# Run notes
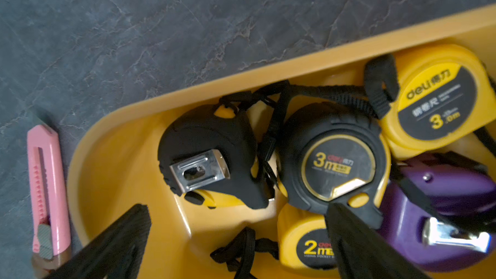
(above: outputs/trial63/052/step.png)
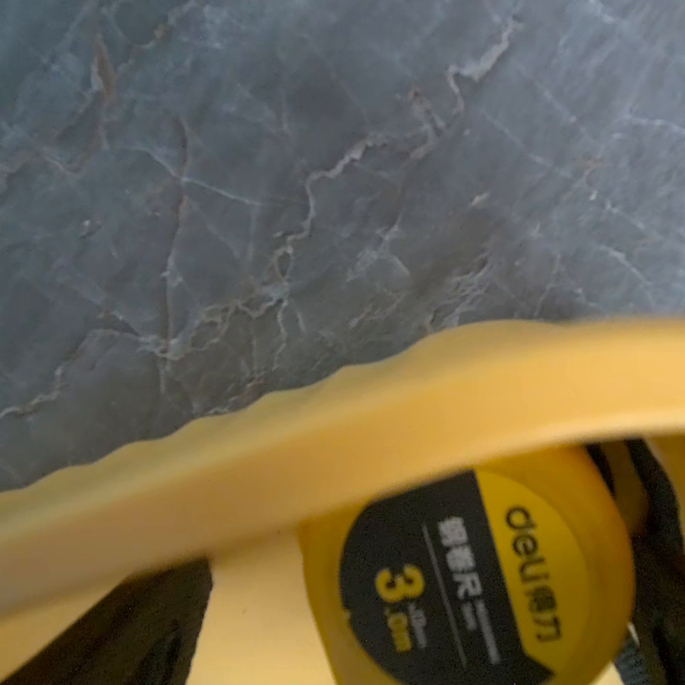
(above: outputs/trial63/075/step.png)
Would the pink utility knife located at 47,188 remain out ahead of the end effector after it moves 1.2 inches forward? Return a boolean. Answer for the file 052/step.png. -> true
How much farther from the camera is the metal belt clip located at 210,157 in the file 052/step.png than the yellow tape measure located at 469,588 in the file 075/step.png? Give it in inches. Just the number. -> 1.3
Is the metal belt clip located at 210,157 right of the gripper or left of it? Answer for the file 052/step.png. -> left
